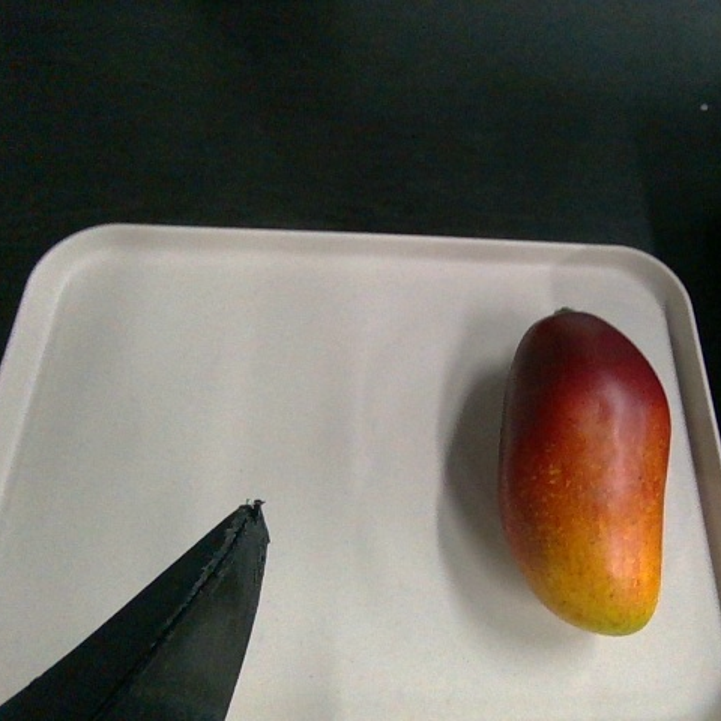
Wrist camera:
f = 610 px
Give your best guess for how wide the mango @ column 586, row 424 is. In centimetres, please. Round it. Probably around 6 cm.
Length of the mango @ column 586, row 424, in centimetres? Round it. Best guess, 11 cm.
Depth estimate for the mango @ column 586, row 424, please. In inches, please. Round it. Around 8 in.
